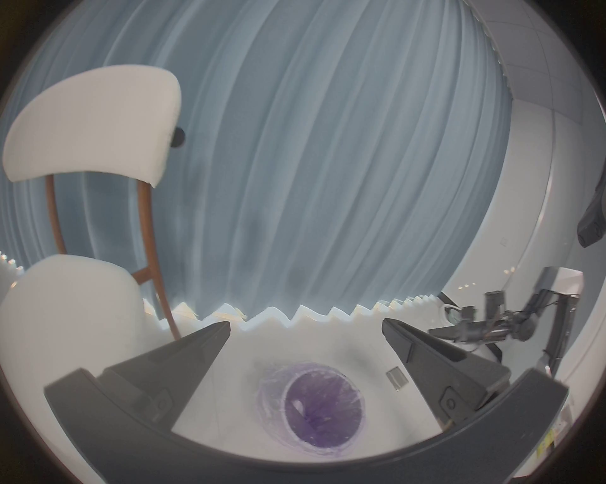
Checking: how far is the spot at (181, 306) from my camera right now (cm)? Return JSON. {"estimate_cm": 57.2}
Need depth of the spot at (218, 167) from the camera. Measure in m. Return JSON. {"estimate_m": 0.363}
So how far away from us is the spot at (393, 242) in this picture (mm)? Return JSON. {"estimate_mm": 746}
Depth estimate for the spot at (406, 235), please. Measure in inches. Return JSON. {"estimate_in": 31.1}
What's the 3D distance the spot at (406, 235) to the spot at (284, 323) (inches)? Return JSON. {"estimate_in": 31.1}
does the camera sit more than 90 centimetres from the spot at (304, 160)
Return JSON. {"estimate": false}
